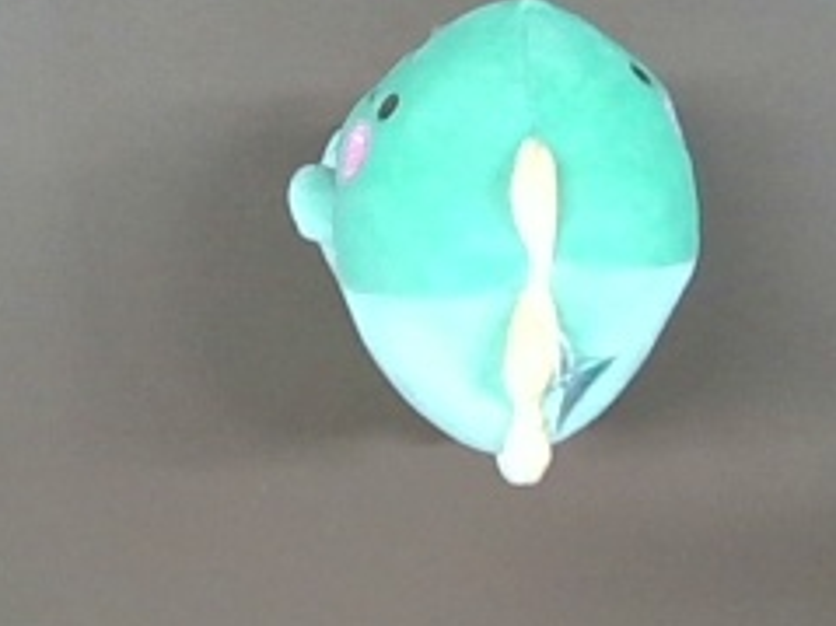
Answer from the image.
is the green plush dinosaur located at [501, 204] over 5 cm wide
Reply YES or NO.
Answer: YES.
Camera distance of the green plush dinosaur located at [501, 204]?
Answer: 34.7 cm or so.
